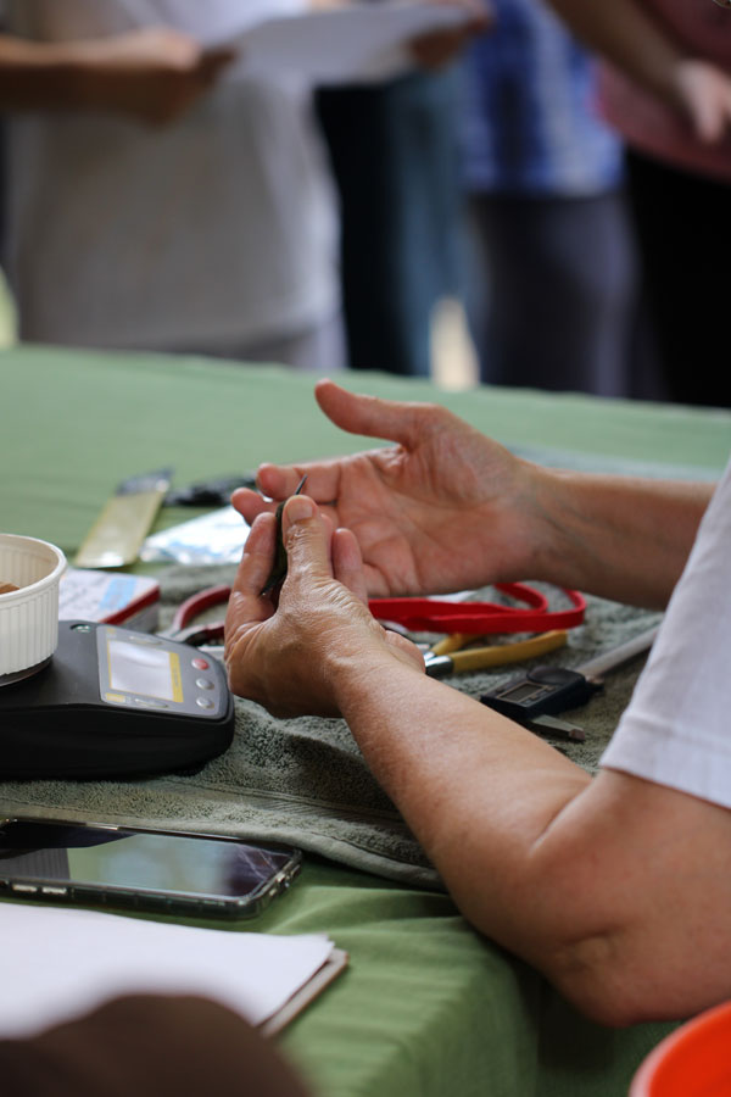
the metal tool seen at column 561, row 689 distance to camera: 1.6 meters.
depth at the spot at pixel column 648, row 941: 1.3 meters.
lens-to-spot at pixel column 166, row 920 distance: 1.3 meters.
depth reading for the spot at pixel column 535, row 518: 1.8 meters.
the spot at pixel column 503, row 540 depth: 1.8 meters.
